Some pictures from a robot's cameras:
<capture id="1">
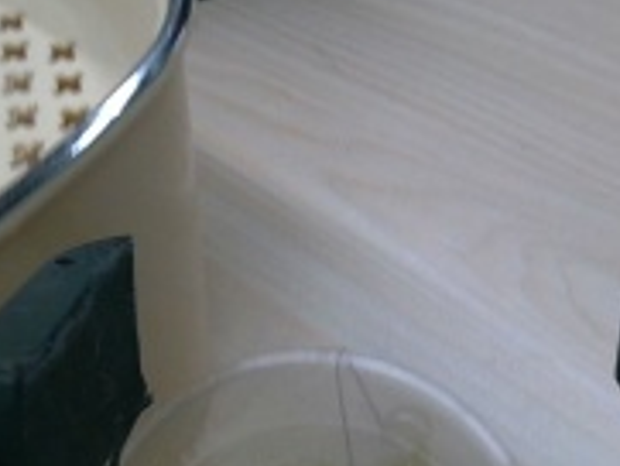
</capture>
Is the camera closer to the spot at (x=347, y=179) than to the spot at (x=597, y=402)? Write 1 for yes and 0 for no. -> 0
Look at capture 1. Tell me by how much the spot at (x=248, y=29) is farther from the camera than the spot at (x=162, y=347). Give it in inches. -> 6.3 inches
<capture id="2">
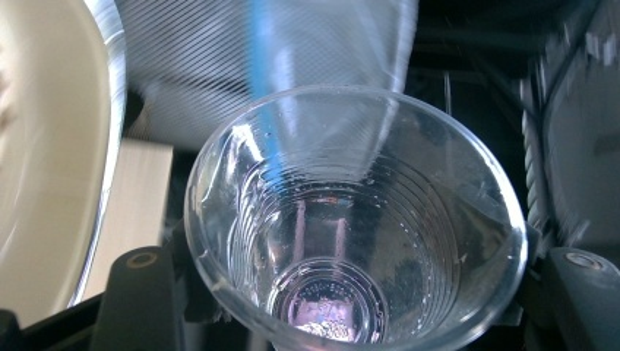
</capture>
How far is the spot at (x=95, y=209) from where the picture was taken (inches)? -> 5.0 inches
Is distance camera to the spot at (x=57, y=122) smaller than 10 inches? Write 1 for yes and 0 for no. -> 1
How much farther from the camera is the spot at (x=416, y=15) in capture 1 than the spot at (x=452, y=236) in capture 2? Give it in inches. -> 9.1 inches
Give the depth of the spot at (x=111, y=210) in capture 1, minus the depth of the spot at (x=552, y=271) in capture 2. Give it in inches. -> 2.5 inches
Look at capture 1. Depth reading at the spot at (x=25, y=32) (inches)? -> 6.7 inches
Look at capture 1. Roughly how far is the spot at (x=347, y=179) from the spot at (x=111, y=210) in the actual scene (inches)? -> 6.3 inches
